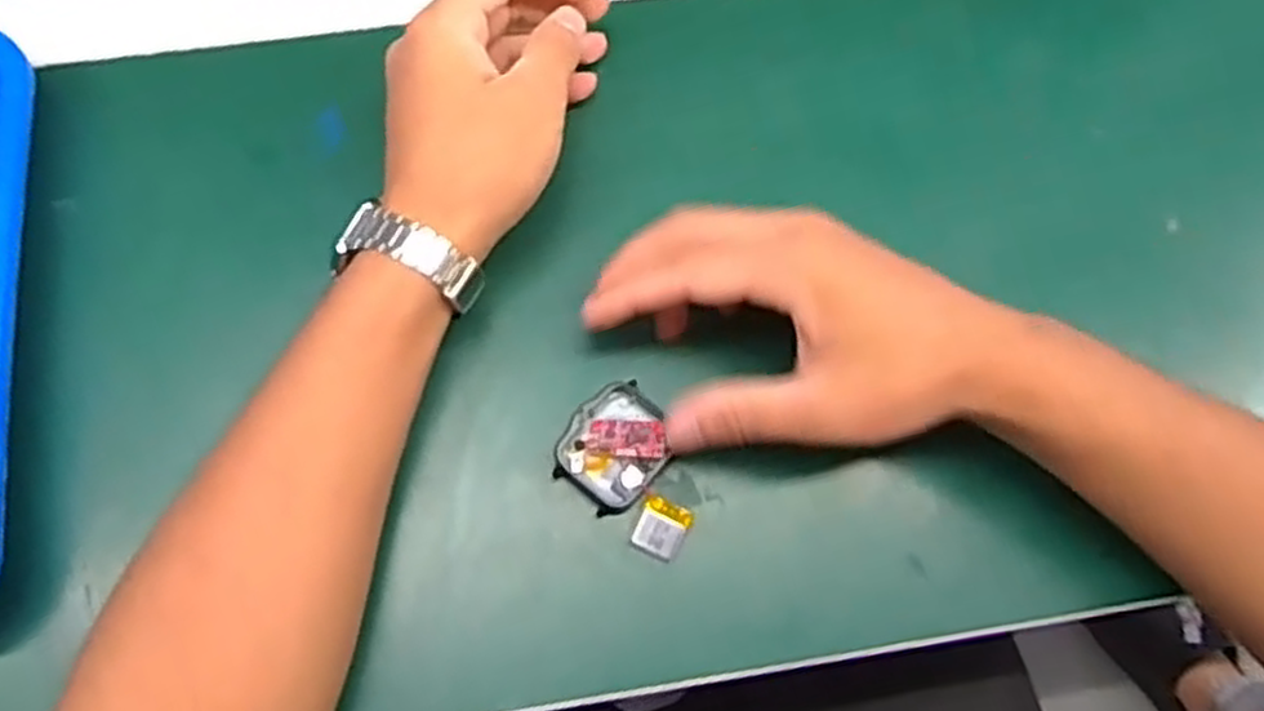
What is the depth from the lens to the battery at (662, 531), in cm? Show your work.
Edge pixels: (672, 502), (647, 554)
True span across the line of sight ≈ 2.2 cm
Span in the image = √((672 - 647)² + (554 - 502)²) = 58 px
Focal length ≈ 970 px
Distance from the camera = focal length × true span / span in the image = 970 × 2.2 / 58 = 36.8 cm
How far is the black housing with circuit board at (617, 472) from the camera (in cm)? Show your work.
Edge pixels: (634, 380), (552, 476)
True span across the line of sight ≈ 4.9 cm
Span in the image = √((634 - 552)² + (476 - 380)²) = 126 px
Distance from the camera = focal length × true span / span in the image = 970 × 4.9 / 126 = 37.7 cm
